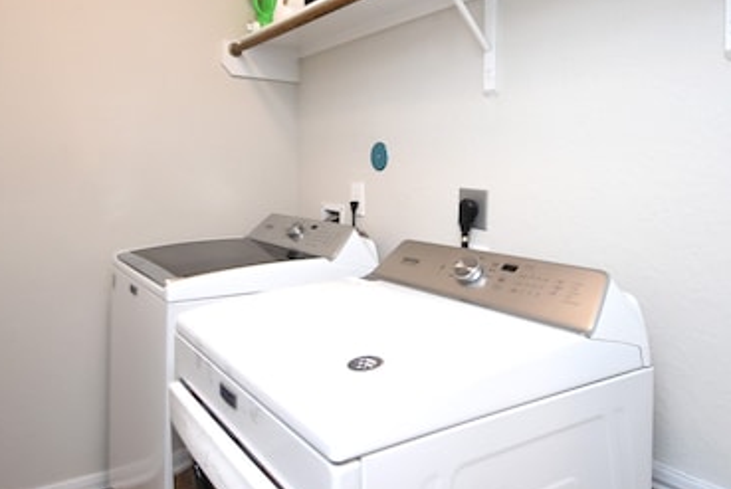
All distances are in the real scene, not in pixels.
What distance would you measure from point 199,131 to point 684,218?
184 centimetres

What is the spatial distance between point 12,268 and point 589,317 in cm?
196

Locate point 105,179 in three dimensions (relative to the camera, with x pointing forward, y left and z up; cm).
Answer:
(203, 104, 27)

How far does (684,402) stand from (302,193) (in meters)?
1.75

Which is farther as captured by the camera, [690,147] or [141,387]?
[141,387]

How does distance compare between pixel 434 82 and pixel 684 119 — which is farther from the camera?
pixel 434 82

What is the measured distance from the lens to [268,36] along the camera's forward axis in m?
1.97

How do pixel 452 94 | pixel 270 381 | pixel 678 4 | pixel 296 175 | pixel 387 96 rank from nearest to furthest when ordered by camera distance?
pixel 270 381 → pixel 678 4 → pixel 452 94 → pixel 387 96 → pixel 296 175

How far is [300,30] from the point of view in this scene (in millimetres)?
1976

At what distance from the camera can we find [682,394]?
3.73ft

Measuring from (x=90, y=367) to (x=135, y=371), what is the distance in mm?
616

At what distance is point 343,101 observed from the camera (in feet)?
6.95

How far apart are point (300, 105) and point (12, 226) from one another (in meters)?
1.29

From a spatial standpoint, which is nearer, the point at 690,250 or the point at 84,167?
the point at 690,250

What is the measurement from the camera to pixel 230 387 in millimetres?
921

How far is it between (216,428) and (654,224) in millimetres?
976

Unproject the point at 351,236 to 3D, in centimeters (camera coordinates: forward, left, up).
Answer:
(173, 5, 4)

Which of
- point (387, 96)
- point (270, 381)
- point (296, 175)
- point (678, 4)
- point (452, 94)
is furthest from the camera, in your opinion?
point (296, 175)

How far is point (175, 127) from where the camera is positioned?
215cm

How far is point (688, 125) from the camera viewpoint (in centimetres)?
105

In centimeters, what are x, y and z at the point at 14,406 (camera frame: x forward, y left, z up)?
(200, 131, -59)

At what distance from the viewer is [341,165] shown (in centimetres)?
216

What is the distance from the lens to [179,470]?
1272mm
